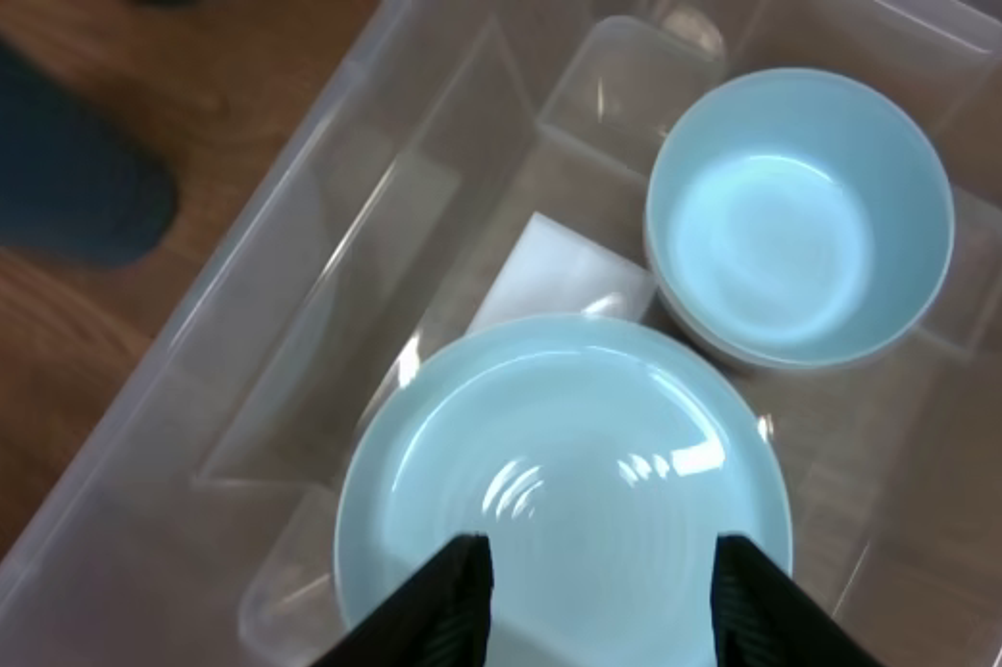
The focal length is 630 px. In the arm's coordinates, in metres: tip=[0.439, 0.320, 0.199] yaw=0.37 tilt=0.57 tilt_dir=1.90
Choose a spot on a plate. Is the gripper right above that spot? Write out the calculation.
Plate: at (564, 441)
Where the gripper would land: (581, 482)
Gap right in the image ≈ -0.008 m
Gap up in the image ≈ 0.018 m
Image right, in the arm's axes = (cos(yaw), sin(yaw)) = (cos(0.37), sin(0.37)) = (0.932, 0.362)
Image up, in the arm's axes = (-sin(yaw), cos(yaw)) = (-0.362, 0.932)
Move = gap right × image right + gap up × image up = -0.008 × (0.932, 0.362) + 0.018 × (-0.362, 0.932) = (-0.014, 0.014) m
New position = tip + move = (0.439, 0.320) + (-0.014, 0.014) = (0.425, 0.334) m
Distance to move = √((-0.014)² + 0.014²) = 0.01980 m
Lined up (within 0.02 m)? 0.01980 < 0.02, so yes
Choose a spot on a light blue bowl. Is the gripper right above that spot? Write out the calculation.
Light blue bowl: at (802, 212)
Where the gripper would land: (581, 482)
Gap right in the image ≈ 0.098 m
Gap up in the image ≈ 0.120 m
Image right, in the arm's axes = (cos(yaw), sin(yaw)) = (cos(0.37), sin(0.37)) = (0.932, 0.362)
Image up, in the arm's axes = (-sin(yaw), cos(yaw)) = (-0.362, 0.932)
Move = gap right × image right + gap up × image up = 0.098 × (0.932, 0.362) + 0.120 × (-0.362, 0.932) = (0.048, 0.147) m
New position = tip + move = (0.439, 0.320) + (0.048, 0.147) = (0.487, 0.467) m
Distance to move = √(0.048² + 0.147²) = 0.155 m
Lined up (within 0.02 m)? 0.155 ≥ 0.02, so no
